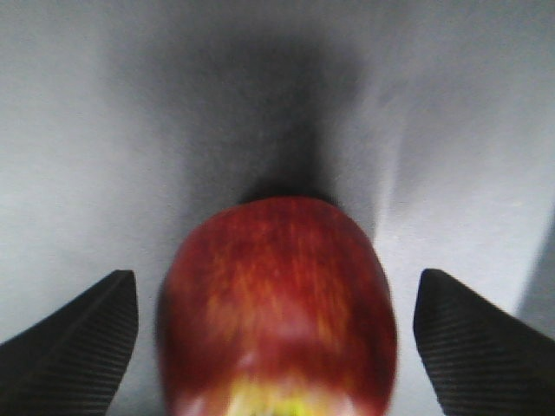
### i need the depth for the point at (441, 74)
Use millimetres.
148

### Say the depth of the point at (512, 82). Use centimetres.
14.7

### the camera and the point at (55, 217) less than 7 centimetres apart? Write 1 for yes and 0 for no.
0

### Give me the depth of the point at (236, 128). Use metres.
0.158

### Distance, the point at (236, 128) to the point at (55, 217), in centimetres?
8.3

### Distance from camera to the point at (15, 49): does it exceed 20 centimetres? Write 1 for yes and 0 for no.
0

